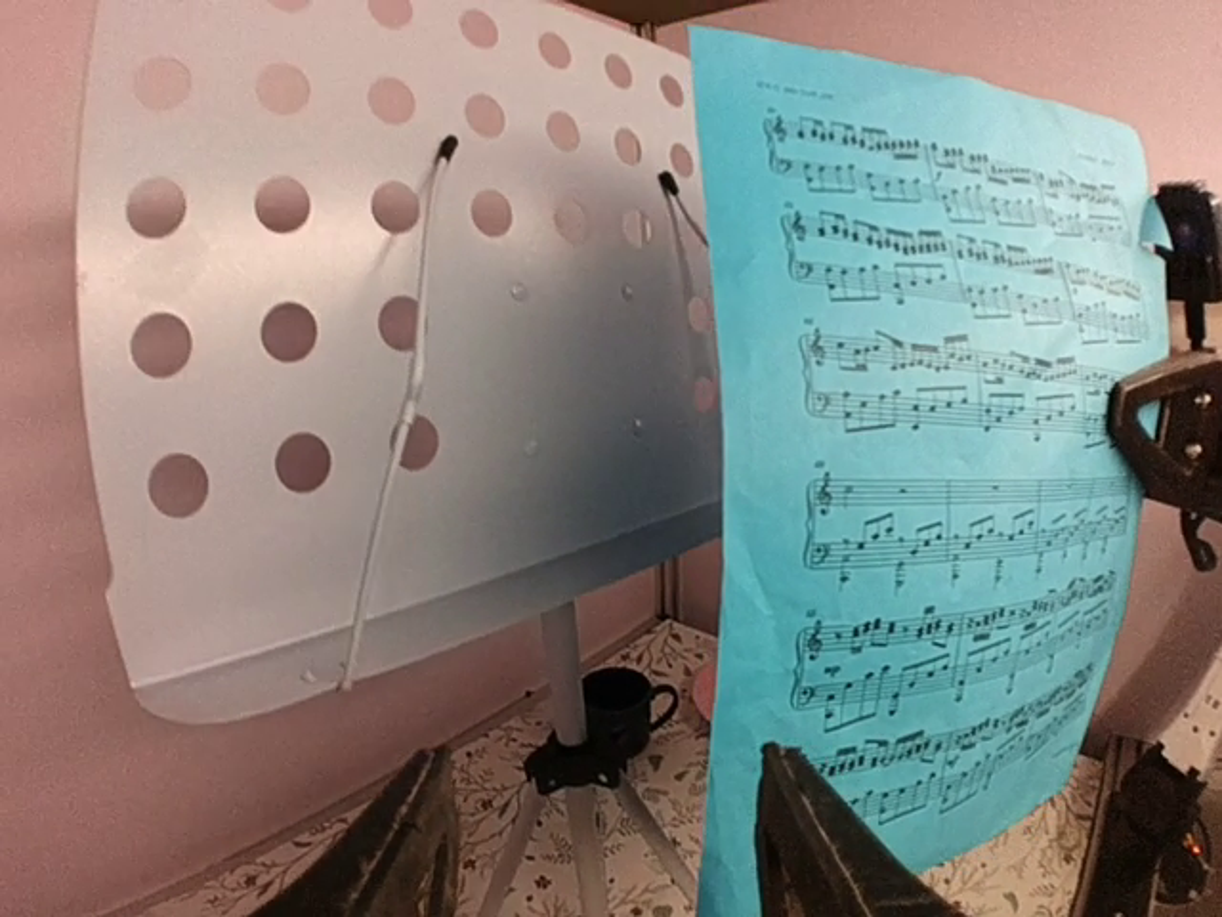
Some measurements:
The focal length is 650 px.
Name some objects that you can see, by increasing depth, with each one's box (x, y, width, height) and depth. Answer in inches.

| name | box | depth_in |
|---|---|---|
| silver metal music stand | [479, 602, 218, 315] | 13.4 |
| black mug | [582, 667, 98, 91] | 30.2 |
| pink round object | [691, 661, 25, 61] | 32.2 |

